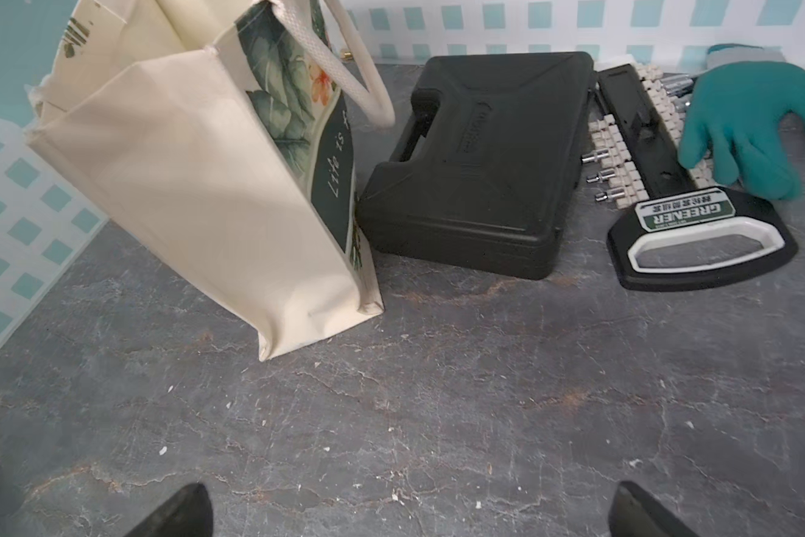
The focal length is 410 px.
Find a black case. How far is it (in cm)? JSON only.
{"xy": [468, 195], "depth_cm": 36.5}
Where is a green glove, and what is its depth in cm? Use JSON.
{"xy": [745, 94], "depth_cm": 38.3}
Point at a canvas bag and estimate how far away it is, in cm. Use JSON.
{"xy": [192, 124], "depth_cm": 25.2}
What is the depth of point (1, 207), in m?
0.573
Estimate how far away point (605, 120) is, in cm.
43.7
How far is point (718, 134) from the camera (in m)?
0.368
